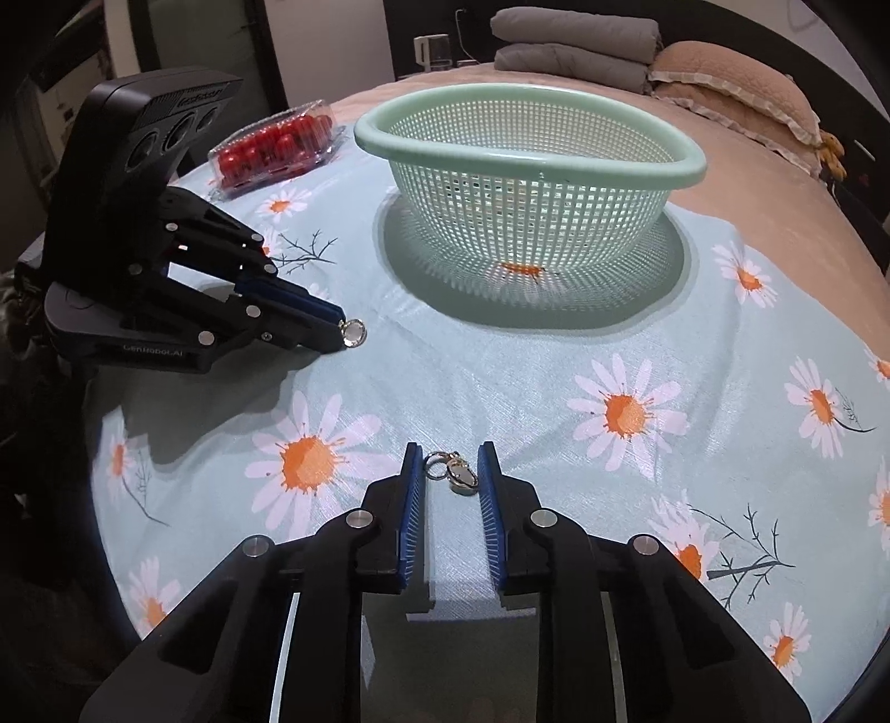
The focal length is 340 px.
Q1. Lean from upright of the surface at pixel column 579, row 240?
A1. 19 deg.

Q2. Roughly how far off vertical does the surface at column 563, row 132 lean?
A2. 8 deg.

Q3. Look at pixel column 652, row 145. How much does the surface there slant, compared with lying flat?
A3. 83 deg.

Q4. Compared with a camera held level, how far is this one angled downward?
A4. 52 deg.

